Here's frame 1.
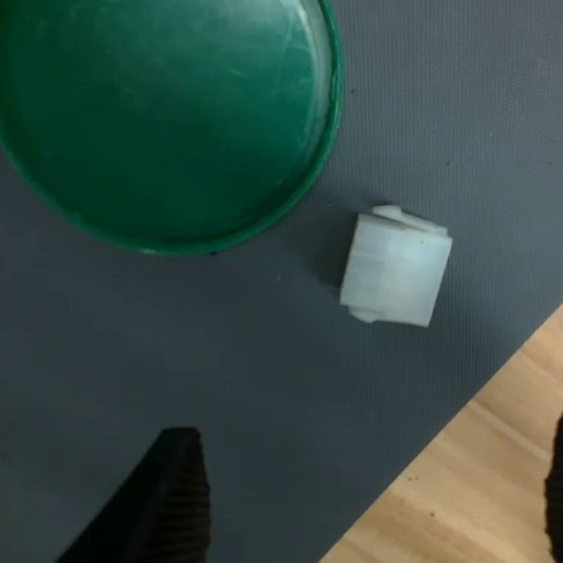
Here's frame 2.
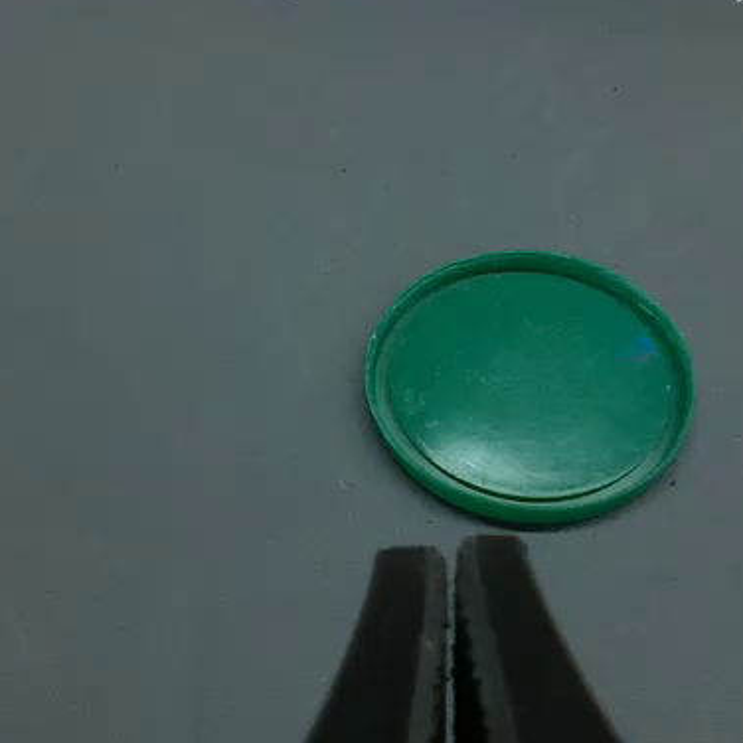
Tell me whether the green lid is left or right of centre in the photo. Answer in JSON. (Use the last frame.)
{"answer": "right"}
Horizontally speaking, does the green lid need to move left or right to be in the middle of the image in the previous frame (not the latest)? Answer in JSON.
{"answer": "right"}
